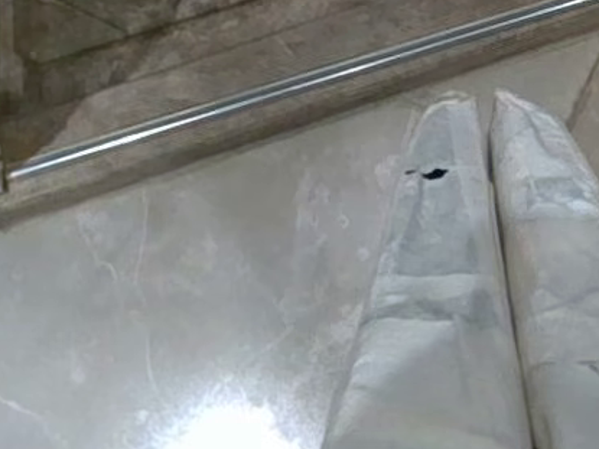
For this image, determine the depth of the surface at (156, 192).
81.9 cm, roughly.
For this image, determine the depth of the surface at (42, 358).
79.8 cm, roughly.
For this image, determine the depth of the surface at (68, 104).
82.5 cm, roughly.
